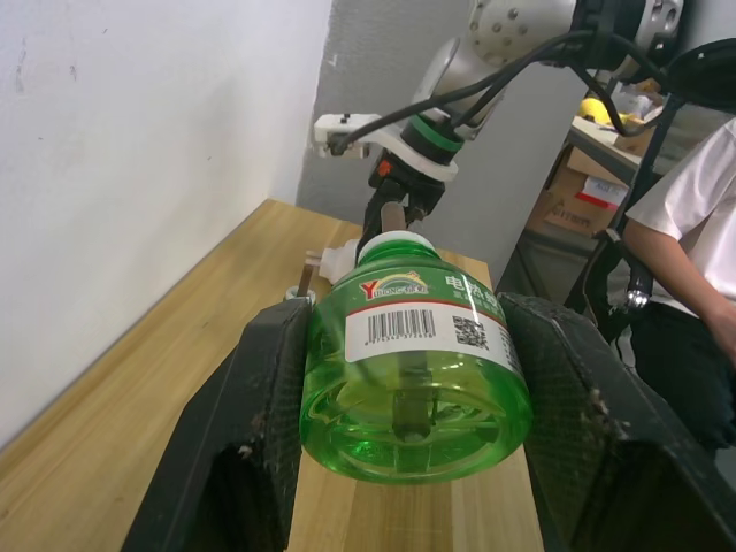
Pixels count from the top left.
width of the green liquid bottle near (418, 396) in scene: 3.6 cm
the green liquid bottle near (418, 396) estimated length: 5.2 cm
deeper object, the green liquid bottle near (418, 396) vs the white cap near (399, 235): The white cap
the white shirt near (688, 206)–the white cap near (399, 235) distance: 100.5 cm
